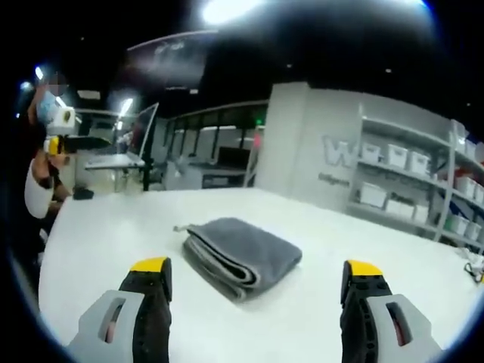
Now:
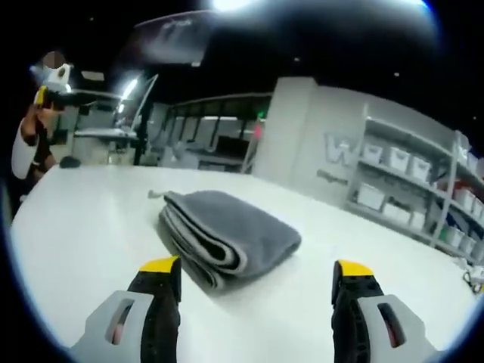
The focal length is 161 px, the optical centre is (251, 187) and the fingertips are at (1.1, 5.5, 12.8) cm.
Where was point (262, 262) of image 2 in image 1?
[271, 276]
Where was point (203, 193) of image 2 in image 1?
[218, 222]
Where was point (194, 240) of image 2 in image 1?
[219, 265]
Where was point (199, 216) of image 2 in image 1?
[219, 245]
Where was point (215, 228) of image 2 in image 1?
[232, 253]
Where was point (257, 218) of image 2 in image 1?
[263, 239]
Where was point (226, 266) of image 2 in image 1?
[246, 282]
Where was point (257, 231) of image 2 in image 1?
[264, 250]
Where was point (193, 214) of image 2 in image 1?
[214, 243]
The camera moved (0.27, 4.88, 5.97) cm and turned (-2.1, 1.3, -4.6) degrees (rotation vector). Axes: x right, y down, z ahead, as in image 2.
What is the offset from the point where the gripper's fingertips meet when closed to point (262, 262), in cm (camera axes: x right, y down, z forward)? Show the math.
Same point in image 1: (271, 276)
Lens distortion: too large to triangulate
Depth by eye ≈ 17.5 cm
Right of the camera ≈ 1.2 cm
Down from the camera ≈ 8.8 cm
Offset = (right, down, depth) - fingertips = (1.2, 8.8, 17.5) - (1.1, 5.5, 12.8) = (0.1, 3.3, 4.7) cm
Between the fingers? no
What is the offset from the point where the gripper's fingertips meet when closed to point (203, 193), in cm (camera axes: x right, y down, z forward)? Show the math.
Same point in image 1: (218, 222)
Lens distortion: small
With the camera's turn undone = (218, 222) rotated by (2.1, -1.3, 4.6) degrees = (212, 213)
Disparity in y = 213 - 193 = 20 px
Pixels from centre = 213 - 187 = 26 px
Depth = (focal length * move down - pixels from centre * move ahead) / disparity = (161 * 4.88 - 26 * 5.97) / 20 = (785.68 - 155.22) / 20 = 630.46 / 20 = 31.5 cm
Right of the camera ≈ -9.9 cm
Down from the camera ≈ 1.3 cm
Offset = (right, down, depth) - fingertips = (-9.9, 1.3, 31.5) - (1.1, 5.5, 12.8) = (-11.0, -4.2, 18.7) cm
Between the fingers? no
